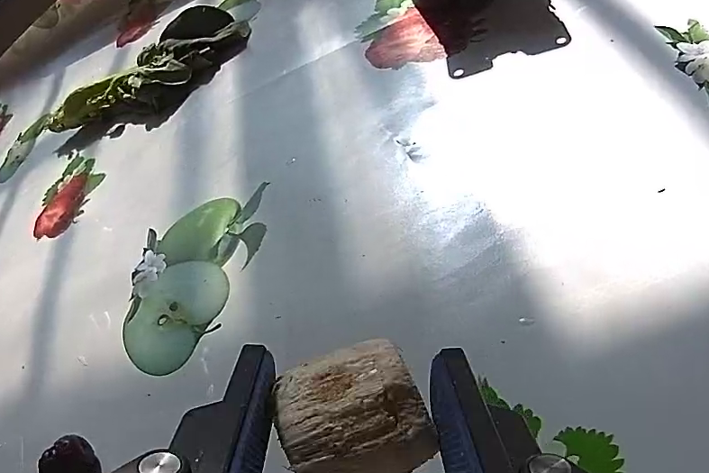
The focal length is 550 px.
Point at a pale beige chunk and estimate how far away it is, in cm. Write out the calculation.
Location: (353, 426)
Edges: (283, 446), (420, 395)
Apparent size = sqrt((420 - 283)^2 + (446 - 395)^2) = 146 px
Actual size ≈ 2.8 cm
Depth = focal length * actual size / apparent size = 550 * 2.8 / 146 = 10.5 cm
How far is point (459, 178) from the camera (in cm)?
20.0
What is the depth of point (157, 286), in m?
0.243
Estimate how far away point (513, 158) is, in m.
0.194
